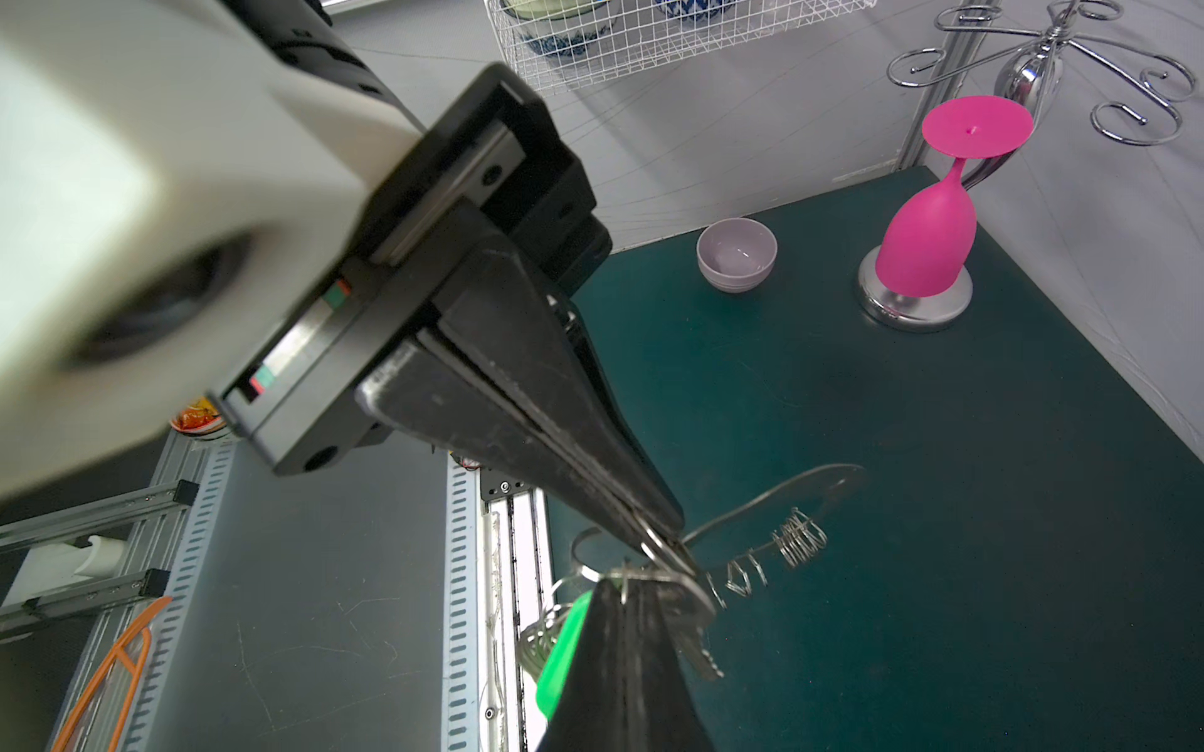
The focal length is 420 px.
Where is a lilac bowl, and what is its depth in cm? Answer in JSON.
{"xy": [737, 244], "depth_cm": 71.1}
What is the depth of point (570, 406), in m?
0.11
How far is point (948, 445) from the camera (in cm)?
51.6
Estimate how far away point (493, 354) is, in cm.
10.1
